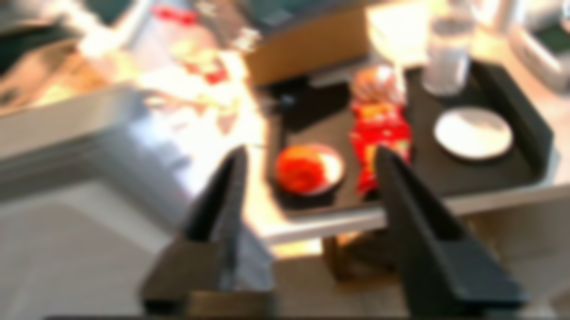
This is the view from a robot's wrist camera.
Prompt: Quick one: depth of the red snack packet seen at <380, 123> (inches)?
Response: 20.3

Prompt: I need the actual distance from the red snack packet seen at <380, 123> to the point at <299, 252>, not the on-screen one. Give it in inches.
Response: 38.6

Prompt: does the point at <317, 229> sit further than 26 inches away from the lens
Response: no

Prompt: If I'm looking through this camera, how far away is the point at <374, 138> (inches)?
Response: 20.0

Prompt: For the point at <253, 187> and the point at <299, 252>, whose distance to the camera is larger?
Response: point at <299, 252>

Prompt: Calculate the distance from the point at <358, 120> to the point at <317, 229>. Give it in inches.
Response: 8.3

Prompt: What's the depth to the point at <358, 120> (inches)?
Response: 21.4

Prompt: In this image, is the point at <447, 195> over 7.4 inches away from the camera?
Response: yes

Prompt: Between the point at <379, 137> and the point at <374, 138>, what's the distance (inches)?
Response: 0.4

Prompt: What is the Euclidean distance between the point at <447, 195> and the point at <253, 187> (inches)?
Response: 13.2

